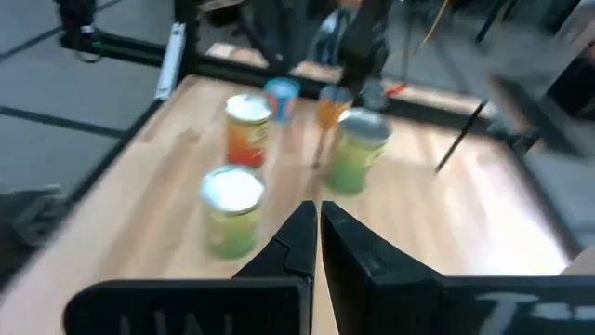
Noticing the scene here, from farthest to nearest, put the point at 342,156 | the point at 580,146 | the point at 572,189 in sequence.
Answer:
the point at 580,146 → the point at 572,189 → the point at 342,156

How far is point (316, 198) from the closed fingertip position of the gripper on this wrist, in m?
0.355

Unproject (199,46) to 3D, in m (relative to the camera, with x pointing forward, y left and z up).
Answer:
(0.684, 0.219, 0.271)

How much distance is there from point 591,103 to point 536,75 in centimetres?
100.5

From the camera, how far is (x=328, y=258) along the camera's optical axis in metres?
0.087

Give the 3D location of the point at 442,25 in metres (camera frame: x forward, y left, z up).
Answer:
(4.304, -2.110, 2.007)

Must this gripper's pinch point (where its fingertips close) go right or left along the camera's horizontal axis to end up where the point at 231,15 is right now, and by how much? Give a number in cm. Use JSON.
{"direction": "left", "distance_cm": 7.4}

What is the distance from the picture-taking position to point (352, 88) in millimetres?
650

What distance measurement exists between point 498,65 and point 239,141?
406.3 centimetres

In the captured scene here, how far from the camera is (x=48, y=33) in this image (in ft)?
8.056

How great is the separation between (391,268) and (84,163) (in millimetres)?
1858

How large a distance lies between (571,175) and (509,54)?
247.8 cm

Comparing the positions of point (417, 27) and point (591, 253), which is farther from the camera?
point (417, 27)

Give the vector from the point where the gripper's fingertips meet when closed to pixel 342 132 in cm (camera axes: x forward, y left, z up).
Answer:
(25.5, -4.5, 5.8)

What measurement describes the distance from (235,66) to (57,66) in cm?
217.1

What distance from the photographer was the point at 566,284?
0.115 ft

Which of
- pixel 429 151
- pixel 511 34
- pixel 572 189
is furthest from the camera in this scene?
pixel 511 34

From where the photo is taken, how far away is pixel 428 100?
740 millimetres

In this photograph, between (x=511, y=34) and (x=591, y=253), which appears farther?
(x=511, y=34)

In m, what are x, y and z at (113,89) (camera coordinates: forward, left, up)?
(2.046, 1.239, 0.516)

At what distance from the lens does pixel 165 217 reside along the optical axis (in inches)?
15.47

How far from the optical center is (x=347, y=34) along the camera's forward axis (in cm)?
58.3

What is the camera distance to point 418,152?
0.599 metres

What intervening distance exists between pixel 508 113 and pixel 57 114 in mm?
3387

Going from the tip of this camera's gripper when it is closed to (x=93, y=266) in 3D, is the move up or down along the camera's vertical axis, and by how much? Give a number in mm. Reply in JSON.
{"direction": "down", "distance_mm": 93}

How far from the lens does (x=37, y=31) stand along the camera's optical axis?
2.429 m

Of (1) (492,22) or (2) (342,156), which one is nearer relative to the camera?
(2) (342,156)
